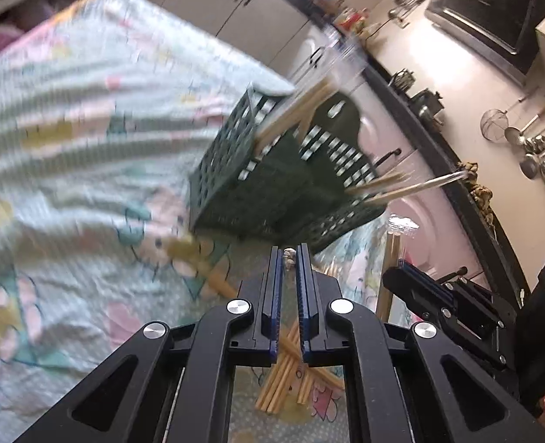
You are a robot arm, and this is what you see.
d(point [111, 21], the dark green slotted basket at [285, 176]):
43.3 centimetres
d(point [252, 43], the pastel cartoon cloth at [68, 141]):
158.8 centimetres
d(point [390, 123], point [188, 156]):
69.7 centimetres
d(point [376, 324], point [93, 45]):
44.0 centimetres
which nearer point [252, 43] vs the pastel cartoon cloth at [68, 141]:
the pastel cartoon cloth at [68, 141]
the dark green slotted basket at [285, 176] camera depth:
20.2 centimetres
